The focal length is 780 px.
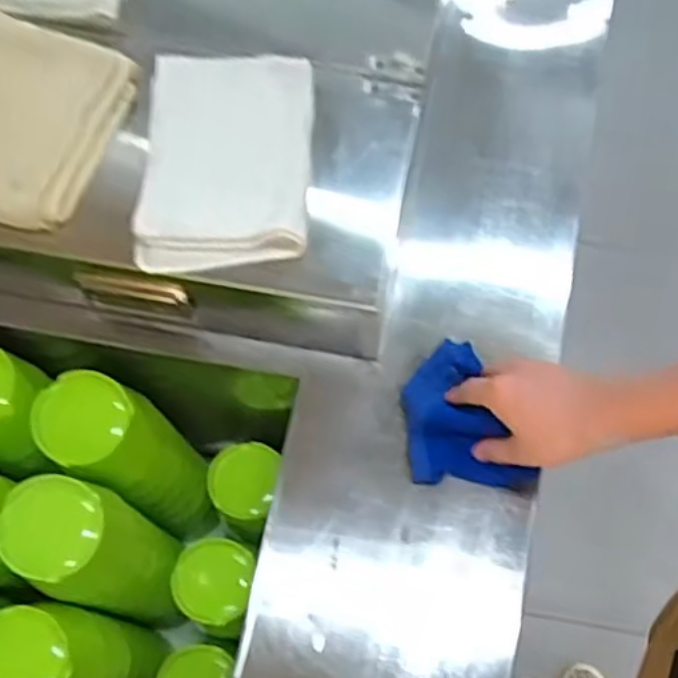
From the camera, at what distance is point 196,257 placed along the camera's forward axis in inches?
27.02

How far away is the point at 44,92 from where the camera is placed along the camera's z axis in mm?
729

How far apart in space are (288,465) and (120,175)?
31.0cm

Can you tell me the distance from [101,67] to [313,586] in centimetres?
47.9

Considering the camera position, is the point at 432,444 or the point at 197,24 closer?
the point at 432,444

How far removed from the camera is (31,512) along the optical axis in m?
0.666

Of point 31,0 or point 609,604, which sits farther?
point 609,604

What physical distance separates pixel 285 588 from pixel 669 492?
850mm

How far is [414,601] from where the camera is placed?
2.220ft

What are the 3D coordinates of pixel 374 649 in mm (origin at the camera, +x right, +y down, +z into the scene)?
(31, 274, 647)

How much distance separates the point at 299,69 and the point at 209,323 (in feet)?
0.752

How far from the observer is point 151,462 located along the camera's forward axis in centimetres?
81.0

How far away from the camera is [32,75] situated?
2.410 ft

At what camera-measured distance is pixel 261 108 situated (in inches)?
29.23

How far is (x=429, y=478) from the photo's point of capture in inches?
27.47

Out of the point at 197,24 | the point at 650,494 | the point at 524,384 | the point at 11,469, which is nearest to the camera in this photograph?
the point at 524,384

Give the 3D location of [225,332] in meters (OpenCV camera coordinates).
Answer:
(-0.106, 0.001, 0.781)

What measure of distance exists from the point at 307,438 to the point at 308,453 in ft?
0.045

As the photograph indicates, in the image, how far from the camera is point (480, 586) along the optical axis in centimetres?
68.3

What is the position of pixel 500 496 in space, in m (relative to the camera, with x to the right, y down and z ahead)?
(0.150, 0.147, 0.702)

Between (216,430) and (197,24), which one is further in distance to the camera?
(197,24)

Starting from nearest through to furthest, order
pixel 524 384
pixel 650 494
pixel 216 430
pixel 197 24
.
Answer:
pixel 524 384
pixel 216 430
pixel 650 494
pixel 197 24

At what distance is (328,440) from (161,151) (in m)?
0.290
